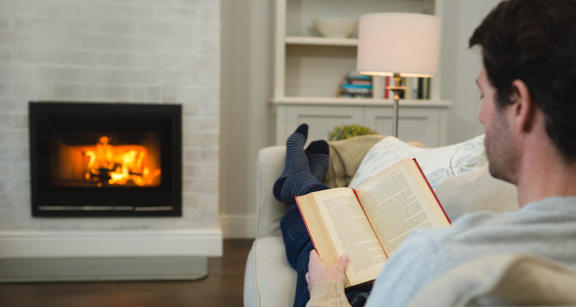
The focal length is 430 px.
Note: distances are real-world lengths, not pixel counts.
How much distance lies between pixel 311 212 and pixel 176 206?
1.80 meters

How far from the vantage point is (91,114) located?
2480mm

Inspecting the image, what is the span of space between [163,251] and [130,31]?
1299 mm

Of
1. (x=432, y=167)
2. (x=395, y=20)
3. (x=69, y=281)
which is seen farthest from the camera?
(x=69, y=281)

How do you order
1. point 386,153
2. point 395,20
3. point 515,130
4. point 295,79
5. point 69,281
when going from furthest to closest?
point 295,79, point 69,281, point 395,20, point 386,153, point 515,130

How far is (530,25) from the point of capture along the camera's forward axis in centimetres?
48

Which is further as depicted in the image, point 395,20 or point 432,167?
point 395,20

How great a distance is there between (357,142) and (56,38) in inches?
72.8

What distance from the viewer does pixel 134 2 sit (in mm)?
2445

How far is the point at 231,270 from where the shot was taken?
2387 mm

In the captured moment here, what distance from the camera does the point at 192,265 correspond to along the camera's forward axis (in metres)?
2.43

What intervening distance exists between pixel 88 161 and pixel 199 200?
0.69m

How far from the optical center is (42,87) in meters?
2.43

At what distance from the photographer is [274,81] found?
8.98 feet

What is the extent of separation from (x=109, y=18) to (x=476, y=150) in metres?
2.15

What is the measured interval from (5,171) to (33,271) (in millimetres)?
613

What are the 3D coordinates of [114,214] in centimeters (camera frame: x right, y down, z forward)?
(-103, 36, 254)

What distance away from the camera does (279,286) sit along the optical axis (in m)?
1.10

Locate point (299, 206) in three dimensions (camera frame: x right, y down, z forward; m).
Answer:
(0.02, 0.12, 0.94)

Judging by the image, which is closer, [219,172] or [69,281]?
[69,281]

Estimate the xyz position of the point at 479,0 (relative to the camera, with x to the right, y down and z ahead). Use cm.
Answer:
(138, -110, 310)

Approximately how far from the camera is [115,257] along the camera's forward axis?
2.53 metres
